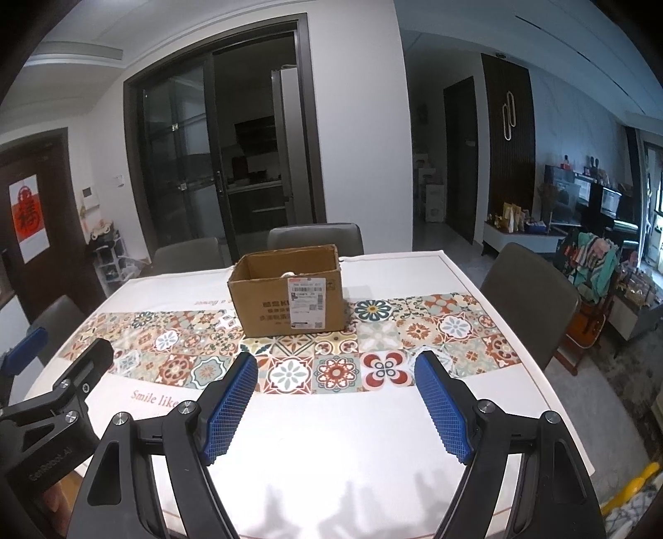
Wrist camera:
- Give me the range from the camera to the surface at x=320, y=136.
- 1394 millimetres.
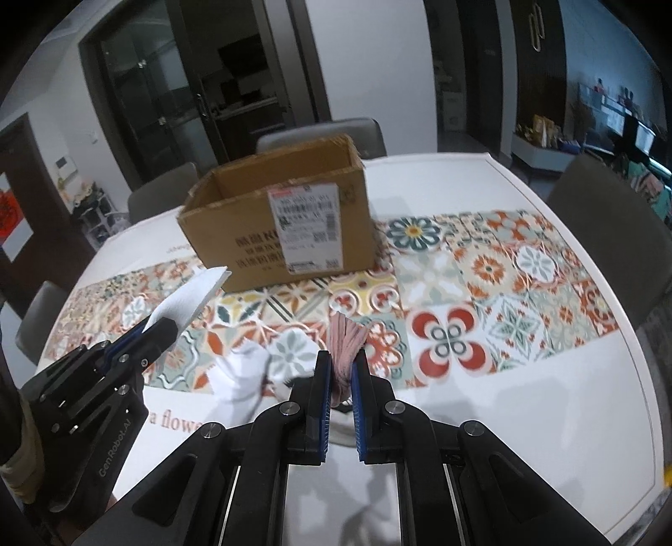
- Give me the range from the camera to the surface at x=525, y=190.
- 432 millimetres.
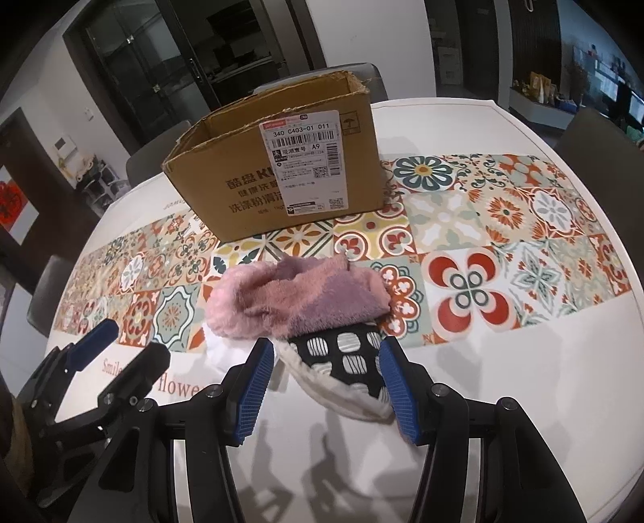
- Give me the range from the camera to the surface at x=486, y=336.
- 185 millimetres.
